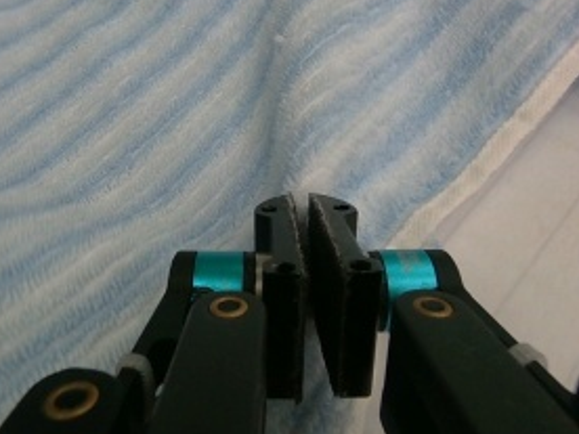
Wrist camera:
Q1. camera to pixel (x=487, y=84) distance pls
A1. around 5.7 in

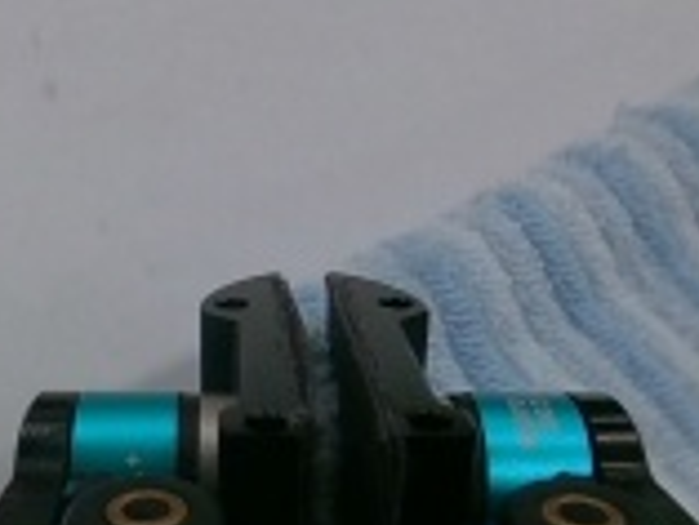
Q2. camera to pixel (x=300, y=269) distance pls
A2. around 5.6 in

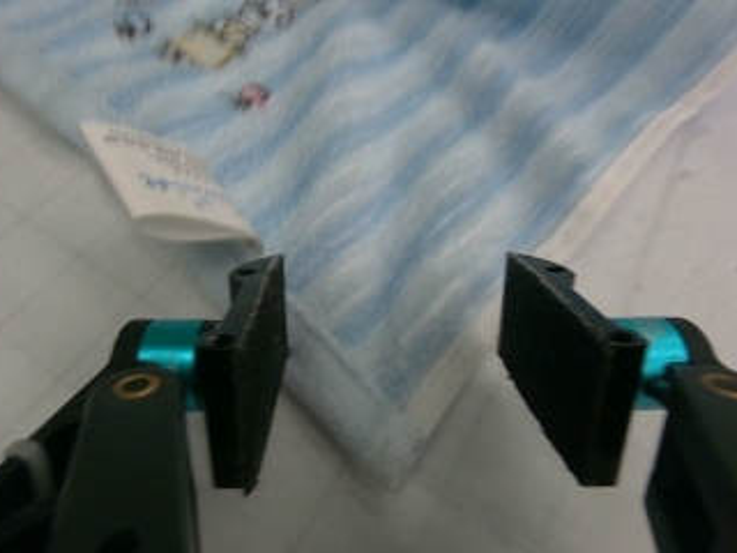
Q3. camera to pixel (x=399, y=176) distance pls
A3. around 5.6 in

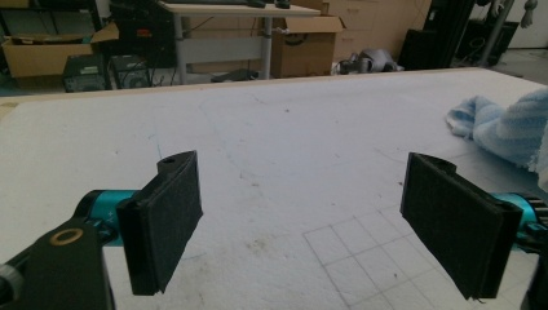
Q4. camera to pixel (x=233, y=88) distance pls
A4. around 14.9 in

